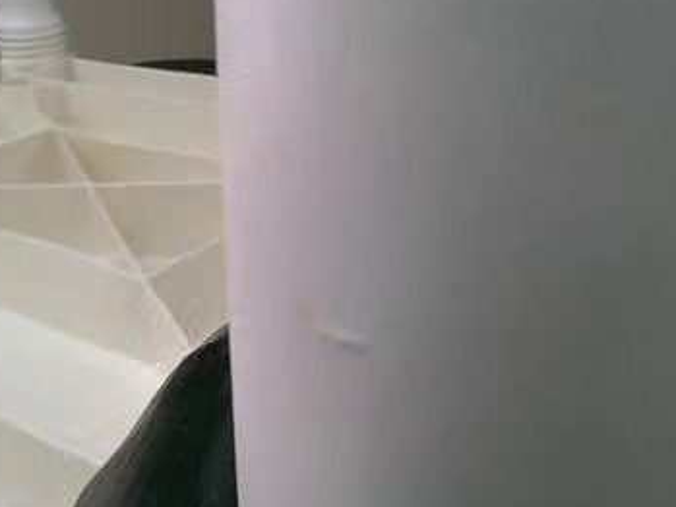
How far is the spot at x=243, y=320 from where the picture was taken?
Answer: Looks like 2.3 inches.
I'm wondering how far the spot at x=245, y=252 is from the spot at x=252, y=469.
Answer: I'd say 0.6 inches.
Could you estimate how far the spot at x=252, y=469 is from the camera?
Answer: Estimated at 2.3 inches.
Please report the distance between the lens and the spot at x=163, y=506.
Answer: About 2.4 inches from the camera.
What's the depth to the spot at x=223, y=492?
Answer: 2.4 inches, roughly.
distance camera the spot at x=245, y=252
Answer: 2.3 inches or so.
